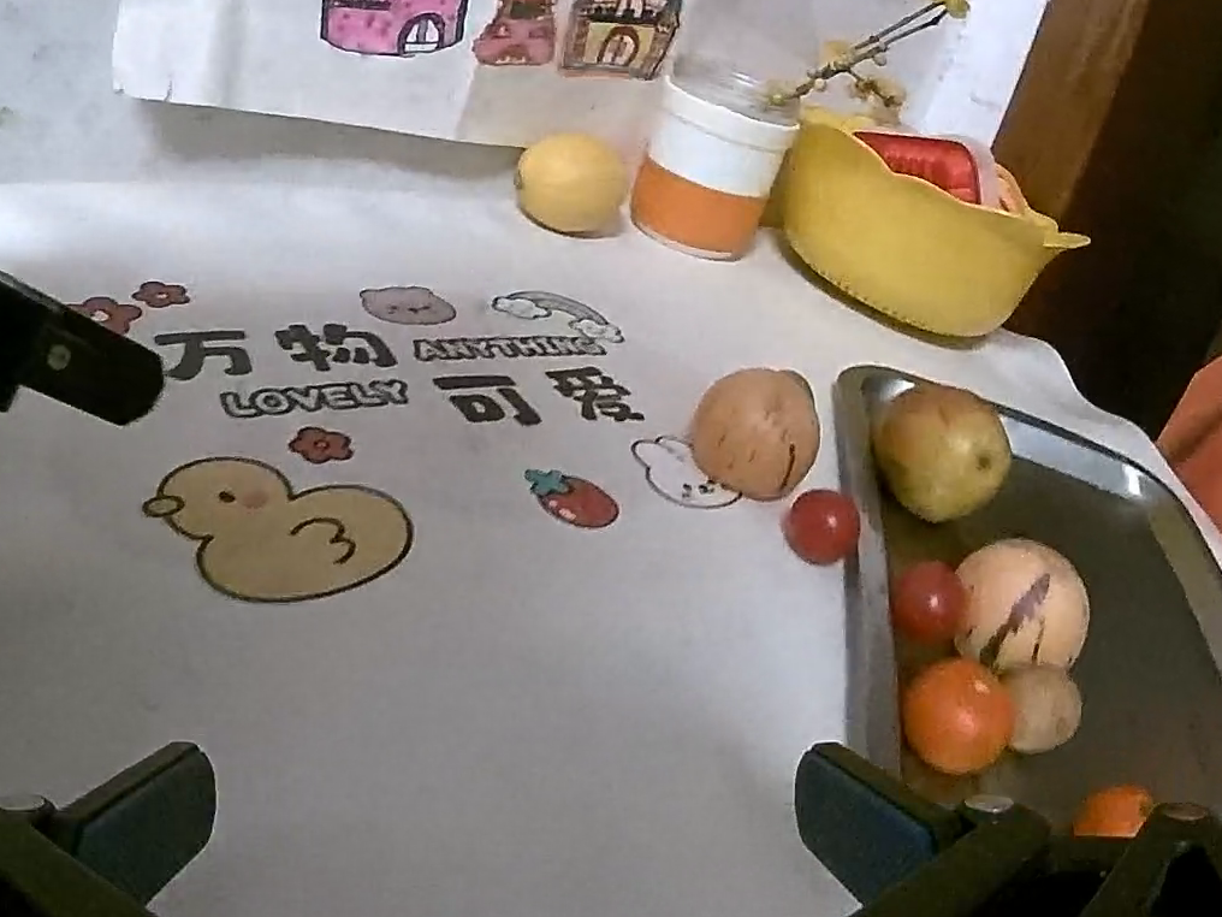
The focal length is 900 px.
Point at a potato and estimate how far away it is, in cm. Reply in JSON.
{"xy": [757, 435], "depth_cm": 28.8}
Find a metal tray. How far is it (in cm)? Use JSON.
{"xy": [1217, 669], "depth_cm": 28.0}
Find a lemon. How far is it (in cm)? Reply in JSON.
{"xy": [570, 184], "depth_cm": 44.2}
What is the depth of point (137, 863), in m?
0.098
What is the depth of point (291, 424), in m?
0.270
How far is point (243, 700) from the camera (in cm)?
18.7
